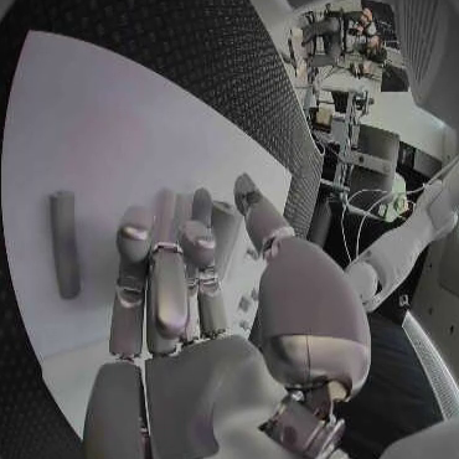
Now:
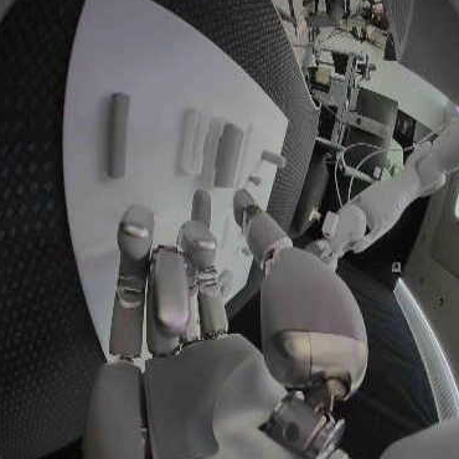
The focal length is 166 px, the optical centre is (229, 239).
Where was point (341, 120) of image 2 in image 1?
[344, 160]
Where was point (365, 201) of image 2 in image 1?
[375, 255]
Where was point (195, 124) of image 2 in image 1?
[168, 206]
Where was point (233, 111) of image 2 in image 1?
[224, 175]
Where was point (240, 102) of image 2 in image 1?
[232, 163]
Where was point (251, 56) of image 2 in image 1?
[245, 105]
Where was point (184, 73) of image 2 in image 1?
[153, 138]
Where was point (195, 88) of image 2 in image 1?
[170, 156]
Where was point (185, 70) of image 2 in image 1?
[155, 133]
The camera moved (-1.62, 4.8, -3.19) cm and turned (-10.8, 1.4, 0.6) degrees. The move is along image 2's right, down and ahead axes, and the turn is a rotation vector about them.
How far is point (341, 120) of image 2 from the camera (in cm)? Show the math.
Same point in image 1: (344, 160)
Lens distortion: too large to triangulate
Depth ≈ 89.3 cm
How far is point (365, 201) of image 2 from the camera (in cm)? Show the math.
Same point in image 1: (375, 255)
Lens distortion: too large to triangulate
Depth ≈ 36.4 cm
